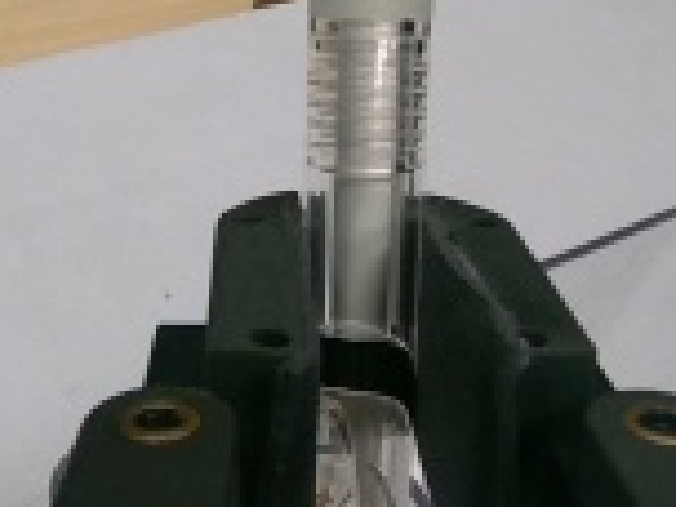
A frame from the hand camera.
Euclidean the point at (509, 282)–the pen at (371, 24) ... 3.1 centimeters
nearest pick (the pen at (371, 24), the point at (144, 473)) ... The point at (144, 473)
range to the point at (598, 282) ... 17.2 centimeters
